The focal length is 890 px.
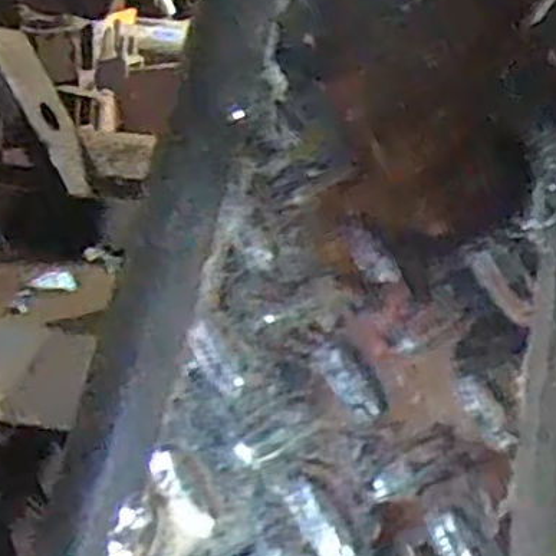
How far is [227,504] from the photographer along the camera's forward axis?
232 mm

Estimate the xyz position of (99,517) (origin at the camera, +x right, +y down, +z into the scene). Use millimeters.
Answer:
(-46, 62, 232)

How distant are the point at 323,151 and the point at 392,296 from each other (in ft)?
0.167

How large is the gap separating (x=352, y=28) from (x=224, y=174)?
2.62 inches

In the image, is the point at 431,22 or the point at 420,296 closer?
the point at 420,296

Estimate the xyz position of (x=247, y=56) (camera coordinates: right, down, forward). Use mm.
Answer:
(-9, -68, 276)

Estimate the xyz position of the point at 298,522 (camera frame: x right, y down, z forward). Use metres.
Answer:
(0.005, 0.063, 0.231)

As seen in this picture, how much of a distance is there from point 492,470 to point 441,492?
0.015 metres

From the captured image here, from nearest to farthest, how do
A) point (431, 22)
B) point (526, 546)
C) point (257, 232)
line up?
point (526, 546) < point (257, 232) < point (431, 22)

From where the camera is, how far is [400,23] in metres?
0.287

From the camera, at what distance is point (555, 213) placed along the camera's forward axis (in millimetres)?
263

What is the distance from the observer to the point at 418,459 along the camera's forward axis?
0.238 m

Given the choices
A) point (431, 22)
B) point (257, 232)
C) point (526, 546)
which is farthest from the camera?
point (431, 22)

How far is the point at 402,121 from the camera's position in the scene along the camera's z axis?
0.280 metres

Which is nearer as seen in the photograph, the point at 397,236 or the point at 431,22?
the point at 397,236

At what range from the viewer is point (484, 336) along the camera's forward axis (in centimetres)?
24.9

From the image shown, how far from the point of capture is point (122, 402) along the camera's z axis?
9.54 inches

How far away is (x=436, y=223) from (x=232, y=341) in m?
0.070

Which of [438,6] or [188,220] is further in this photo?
[438,6]

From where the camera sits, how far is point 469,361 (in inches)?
9.71

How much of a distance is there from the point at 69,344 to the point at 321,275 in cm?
9.3

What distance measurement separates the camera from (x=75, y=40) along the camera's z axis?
722mm
